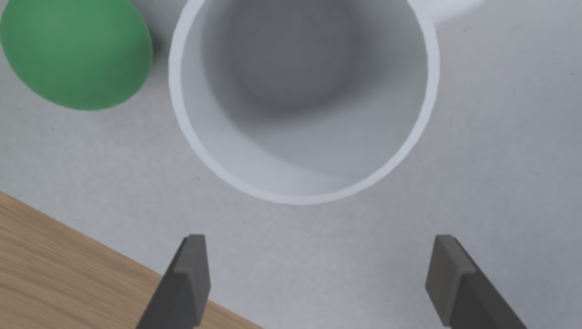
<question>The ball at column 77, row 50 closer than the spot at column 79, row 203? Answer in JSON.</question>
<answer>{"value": true}</answer>
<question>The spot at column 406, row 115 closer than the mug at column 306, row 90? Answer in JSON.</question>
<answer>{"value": true}</answer>
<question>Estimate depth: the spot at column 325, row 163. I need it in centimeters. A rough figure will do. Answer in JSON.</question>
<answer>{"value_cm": 13}</answer>
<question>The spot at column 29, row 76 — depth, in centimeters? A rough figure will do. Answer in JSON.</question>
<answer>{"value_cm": 13}</answer>
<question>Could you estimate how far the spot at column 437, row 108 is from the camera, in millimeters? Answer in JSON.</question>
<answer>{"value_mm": 202}</answer>
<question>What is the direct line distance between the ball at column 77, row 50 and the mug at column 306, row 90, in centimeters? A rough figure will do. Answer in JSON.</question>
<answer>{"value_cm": 11}</answer>
